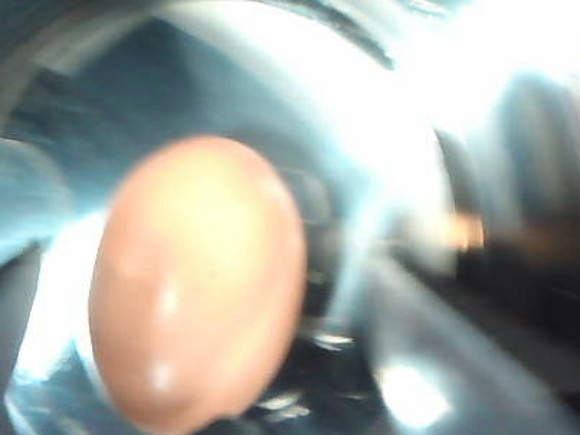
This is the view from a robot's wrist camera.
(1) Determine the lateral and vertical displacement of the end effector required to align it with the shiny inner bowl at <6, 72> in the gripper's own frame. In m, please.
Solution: You'd go 0.058 m to the left and 0.022 m up.
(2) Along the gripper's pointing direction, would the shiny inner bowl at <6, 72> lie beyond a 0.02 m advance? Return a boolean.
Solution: true
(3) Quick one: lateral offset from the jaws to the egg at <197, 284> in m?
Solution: Estimate: 0.004 m to the left.
